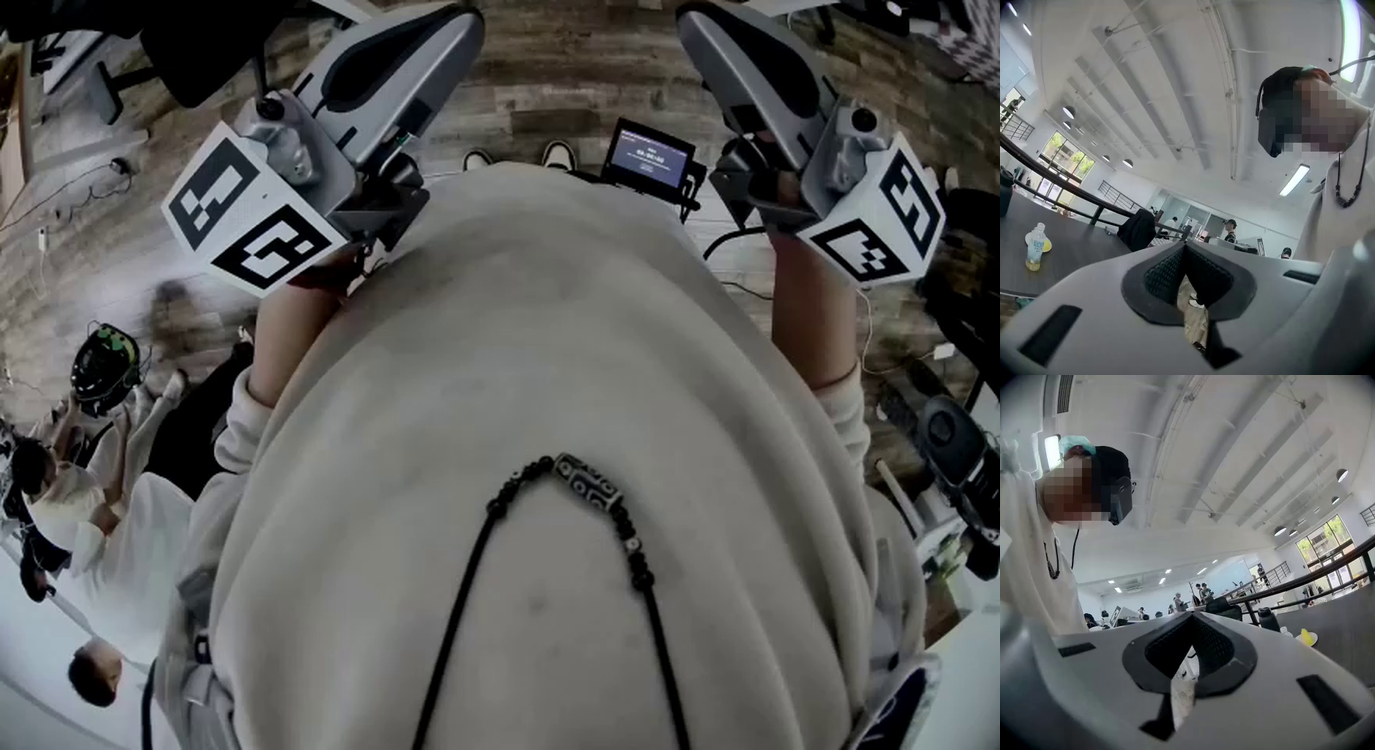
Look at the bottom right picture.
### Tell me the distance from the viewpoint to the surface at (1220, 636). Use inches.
2.8 inches.

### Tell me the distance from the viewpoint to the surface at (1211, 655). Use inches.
2.9 inches.

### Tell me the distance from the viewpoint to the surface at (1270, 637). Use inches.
2.1 inches.

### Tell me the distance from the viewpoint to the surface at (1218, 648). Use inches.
2.8 inches.

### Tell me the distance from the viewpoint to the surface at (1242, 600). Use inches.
42.7 inches.

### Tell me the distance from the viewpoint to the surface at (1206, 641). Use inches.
3.3 inches.

